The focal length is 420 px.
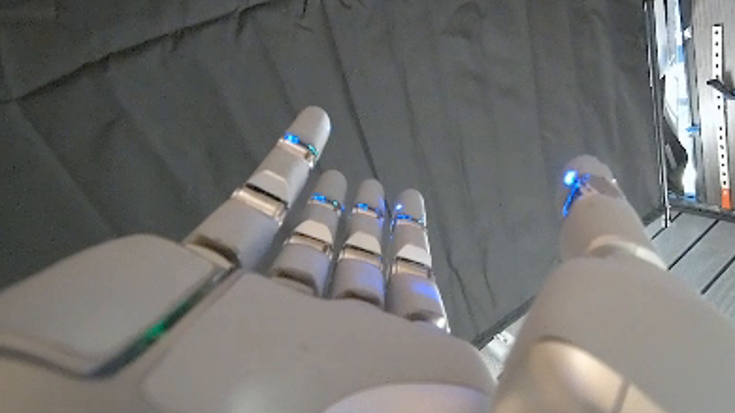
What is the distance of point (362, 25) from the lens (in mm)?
684

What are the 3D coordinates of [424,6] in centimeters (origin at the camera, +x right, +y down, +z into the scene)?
(10.3, -32.2, 71.4)

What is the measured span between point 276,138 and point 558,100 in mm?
618

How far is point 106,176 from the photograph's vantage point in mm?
618

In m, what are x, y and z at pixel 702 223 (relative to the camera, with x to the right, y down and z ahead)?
(1.780, 0.084, 1.959)

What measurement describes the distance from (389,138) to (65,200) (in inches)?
18.10

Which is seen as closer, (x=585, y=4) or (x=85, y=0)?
(x=85, y=0)

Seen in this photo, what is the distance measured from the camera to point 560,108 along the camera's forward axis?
89.2 cm

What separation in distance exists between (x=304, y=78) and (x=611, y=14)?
0.728 m

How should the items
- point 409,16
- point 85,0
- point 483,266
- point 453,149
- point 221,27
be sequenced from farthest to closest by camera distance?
1. point 483,266
2. point 453,149
3. point 409,16
4. point 221,27
5. point 85,0

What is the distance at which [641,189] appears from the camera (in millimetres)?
1078

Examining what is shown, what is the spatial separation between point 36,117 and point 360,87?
41.4cm

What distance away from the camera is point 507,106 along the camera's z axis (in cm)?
84.1

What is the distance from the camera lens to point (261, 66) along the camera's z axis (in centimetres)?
64.7

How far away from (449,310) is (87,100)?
70.8 cm

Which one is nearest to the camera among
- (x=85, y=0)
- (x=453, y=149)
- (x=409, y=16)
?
(x=85, y=0)

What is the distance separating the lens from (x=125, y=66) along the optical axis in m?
0.588

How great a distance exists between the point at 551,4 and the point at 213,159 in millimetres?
699

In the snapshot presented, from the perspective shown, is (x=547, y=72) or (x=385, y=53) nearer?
(x=385, y=53)

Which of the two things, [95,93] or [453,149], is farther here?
[453,149]

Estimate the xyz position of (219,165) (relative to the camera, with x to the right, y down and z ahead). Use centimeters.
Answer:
(-21.2, -5.8, 66.6)

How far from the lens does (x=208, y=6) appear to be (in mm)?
601

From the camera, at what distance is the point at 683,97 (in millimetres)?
1927
